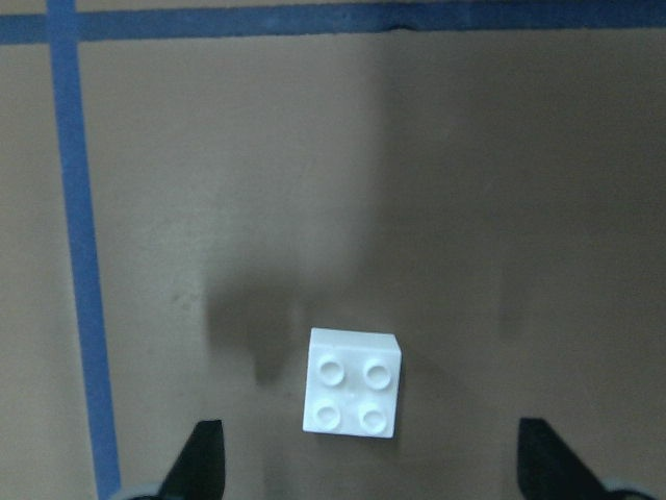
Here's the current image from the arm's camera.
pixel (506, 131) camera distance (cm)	17.5
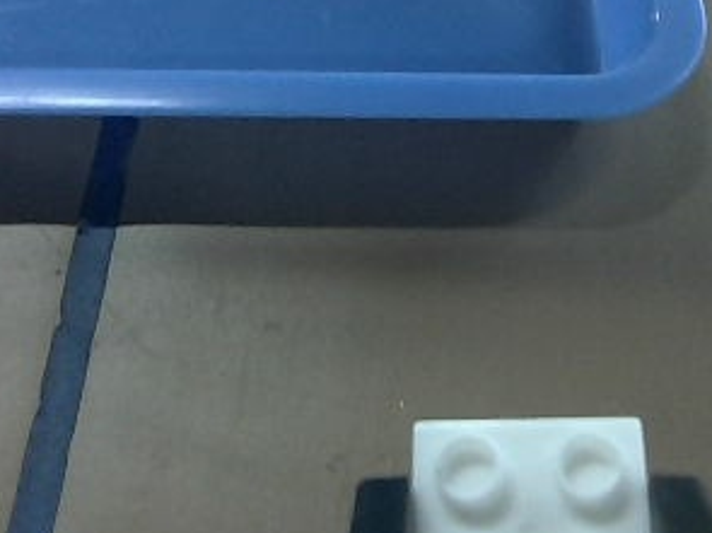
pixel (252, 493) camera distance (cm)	26.9
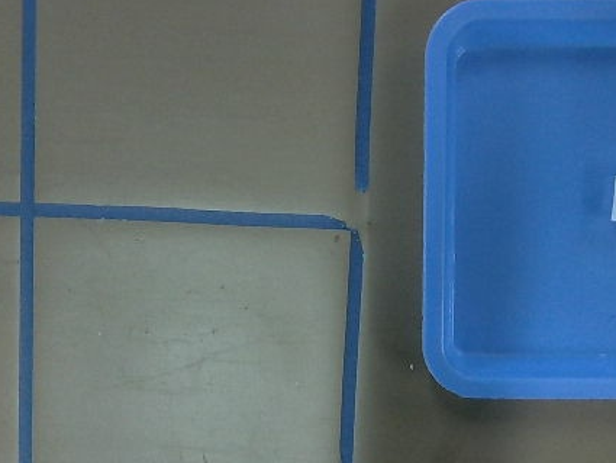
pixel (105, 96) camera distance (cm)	49.2
